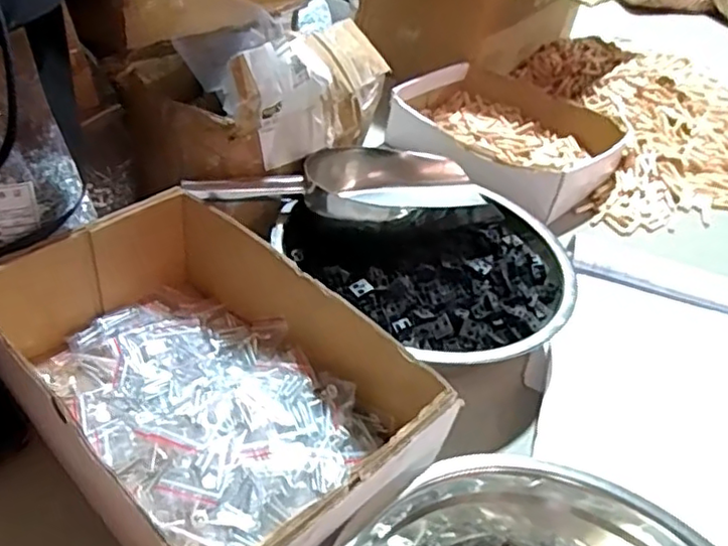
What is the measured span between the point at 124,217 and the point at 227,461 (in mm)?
216

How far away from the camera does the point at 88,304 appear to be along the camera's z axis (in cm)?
48.1

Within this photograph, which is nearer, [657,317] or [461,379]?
[461,379]

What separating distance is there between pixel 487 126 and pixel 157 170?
1.387ft

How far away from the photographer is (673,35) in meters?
1.262

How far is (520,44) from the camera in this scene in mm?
936

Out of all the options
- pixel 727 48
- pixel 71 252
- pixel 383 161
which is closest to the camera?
pixel 71 252

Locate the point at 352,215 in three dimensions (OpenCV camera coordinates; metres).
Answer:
(-0.014, -0.047, 0.531)

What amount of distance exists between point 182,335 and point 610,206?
0.518 meters

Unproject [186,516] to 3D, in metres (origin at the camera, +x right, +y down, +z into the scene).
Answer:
(-0.106, 0.144, 0.356)

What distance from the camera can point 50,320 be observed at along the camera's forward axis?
0.462 meters

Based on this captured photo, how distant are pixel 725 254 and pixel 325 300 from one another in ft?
1.617

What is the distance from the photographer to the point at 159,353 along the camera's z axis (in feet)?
1.557

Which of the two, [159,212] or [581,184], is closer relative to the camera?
[159,212]

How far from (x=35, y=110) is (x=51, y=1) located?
89 mm

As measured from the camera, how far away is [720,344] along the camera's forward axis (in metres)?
0.609

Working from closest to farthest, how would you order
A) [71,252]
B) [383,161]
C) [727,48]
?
[71,252] → [383,161] → [727,48]

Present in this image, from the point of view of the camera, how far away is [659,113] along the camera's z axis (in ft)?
2.865

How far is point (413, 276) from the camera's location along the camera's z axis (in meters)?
0.523

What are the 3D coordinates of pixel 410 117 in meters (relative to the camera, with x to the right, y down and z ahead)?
(0.047, -0.183, 0.776)

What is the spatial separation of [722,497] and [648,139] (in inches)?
18.72

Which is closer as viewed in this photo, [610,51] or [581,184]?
[581,184]

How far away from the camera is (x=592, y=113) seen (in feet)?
2.729
